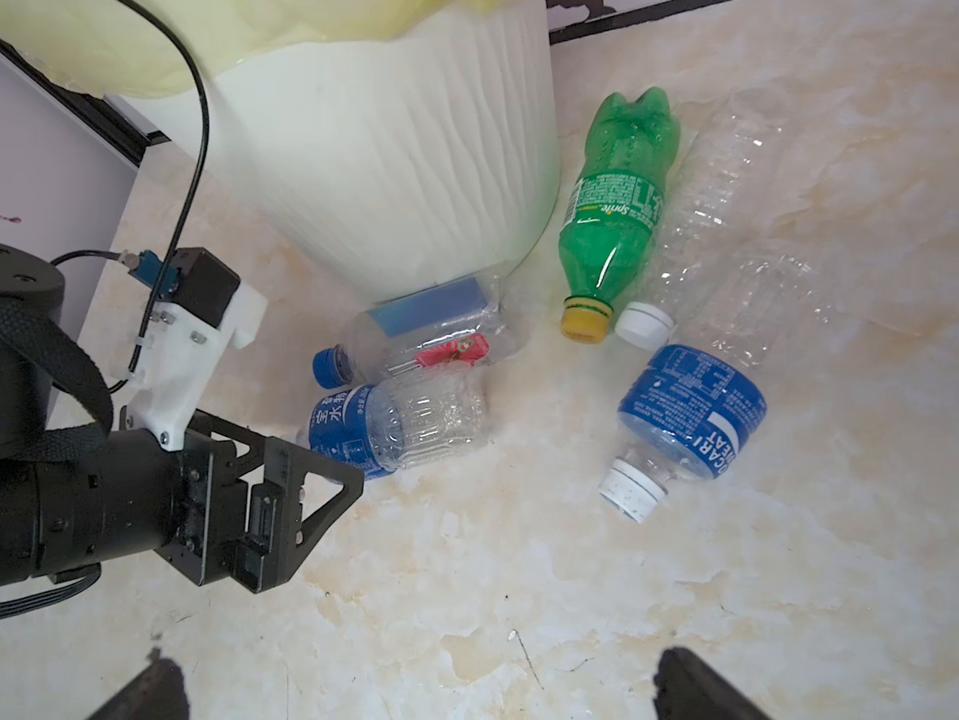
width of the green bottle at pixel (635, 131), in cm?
5.7cm wide.
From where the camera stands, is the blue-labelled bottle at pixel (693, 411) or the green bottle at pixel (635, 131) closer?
The blue-labelled bottle is in front.
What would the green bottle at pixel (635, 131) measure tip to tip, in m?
Estimated 0.165m.
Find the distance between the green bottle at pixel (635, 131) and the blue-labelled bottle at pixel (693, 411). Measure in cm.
About 18.4cm apart.
